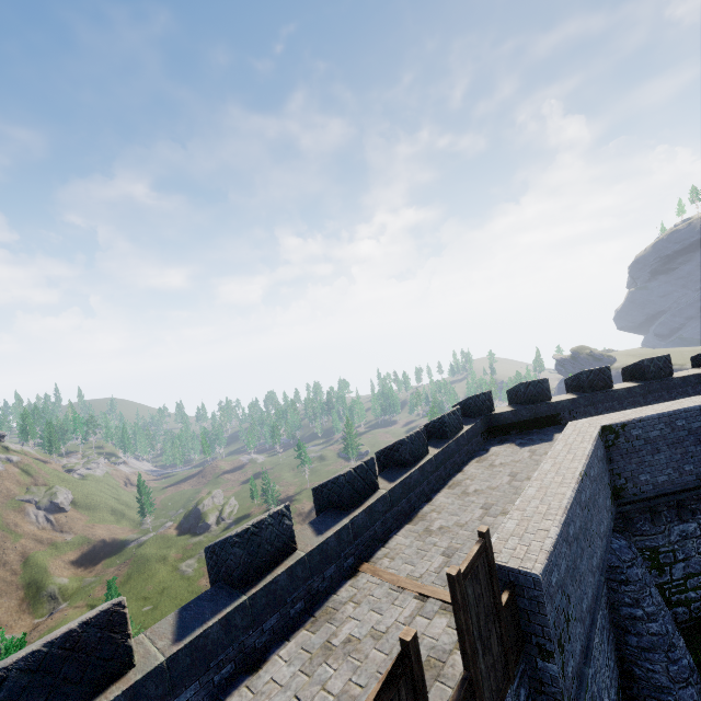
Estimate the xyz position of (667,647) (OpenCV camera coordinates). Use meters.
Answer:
(9.32, 8.74, 10.30)

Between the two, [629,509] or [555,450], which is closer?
[555,450]

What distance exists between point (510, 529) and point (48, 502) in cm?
10168

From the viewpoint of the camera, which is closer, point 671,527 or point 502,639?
point 502,639

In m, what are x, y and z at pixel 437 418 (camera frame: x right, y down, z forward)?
(3.22, 2.53, 12.97)

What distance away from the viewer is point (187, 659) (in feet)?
16.9

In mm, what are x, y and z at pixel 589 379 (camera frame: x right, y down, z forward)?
(10872, 1319, 15922)

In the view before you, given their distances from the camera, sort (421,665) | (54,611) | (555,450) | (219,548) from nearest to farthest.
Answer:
(421,665) < (219,548) < (555,450) < (54,611)

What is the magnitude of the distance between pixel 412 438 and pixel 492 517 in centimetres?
301

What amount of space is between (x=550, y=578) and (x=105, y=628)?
6.58 meters

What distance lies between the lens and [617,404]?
51.4 ft

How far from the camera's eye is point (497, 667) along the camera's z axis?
4816mm

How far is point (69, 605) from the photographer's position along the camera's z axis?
185ft

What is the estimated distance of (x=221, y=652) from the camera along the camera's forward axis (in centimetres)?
553

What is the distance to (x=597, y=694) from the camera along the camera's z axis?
28.2 feet

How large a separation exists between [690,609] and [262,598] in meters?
15.2

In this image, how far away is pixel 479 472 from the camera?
1192 centimetres

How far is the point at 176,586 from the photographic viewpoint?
5612 cm

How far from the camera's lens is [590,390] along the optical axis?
1591 centimetres

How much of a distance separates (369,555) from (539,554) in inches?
156

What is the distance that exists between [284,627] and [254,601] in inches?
36.4

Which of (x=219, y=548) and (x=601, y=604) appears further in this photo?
(x=601, y=604)

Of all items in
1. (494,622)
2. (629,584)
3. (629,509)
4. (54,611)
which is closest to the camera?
(494,622)
